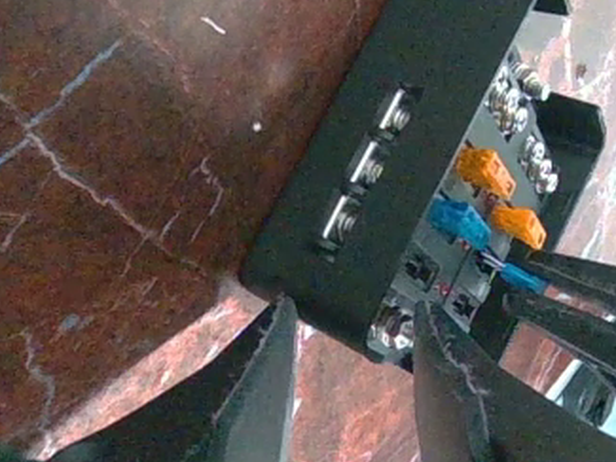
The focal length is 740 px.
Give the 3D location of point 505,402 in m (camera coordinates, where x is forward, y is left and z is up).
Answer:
(0.091, -0.024, -0.021)

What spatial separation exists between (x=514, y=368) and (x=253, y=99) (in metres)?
0.234

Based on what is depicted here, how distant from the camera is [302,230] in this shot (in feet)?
0.484

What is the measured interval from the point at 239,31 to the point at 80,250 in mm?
46

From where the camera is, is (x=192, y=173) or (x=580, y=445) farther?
(x=192, y=173)

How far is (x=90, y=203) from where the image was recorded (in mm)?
119

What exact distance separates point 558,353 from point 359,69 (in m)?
0.278

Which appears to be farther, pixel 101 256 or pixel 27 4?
pixel 101 256

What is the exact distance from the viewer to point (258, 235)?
15.3 centimetres

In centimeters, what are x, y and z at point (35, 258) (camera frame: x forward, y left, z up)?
(11.5, 4.1, -0.4)

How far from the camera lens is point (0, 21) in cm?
9.8

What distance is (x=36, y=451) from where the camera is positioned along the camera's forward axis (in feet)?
0.423

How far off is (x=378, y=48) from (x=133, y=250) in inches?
2.59

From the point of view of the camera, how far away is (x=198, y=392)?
0.321 ft

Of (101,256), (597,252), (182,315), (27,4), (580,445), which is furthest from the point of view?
(597,252)

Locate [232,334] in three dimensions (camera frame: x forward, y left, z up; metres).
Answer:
(0.160, 0.016, -0.022)

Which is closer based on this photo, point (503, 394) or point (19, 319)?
point (503, 394)

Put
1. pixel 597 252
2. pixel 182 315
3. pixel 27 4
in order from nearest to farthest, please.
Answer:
pixel 27 4
pixel 182 315
pixel 597 252

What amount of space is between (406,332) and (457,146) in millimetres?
54

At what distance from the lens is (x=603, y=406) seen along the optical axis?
1.557 ft

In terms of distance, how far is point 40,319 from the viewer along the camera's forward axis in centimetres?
12.0

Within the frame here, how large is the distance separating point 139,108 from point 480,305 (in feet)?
0.407

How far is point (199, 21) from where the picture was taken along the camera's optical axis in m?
0.123
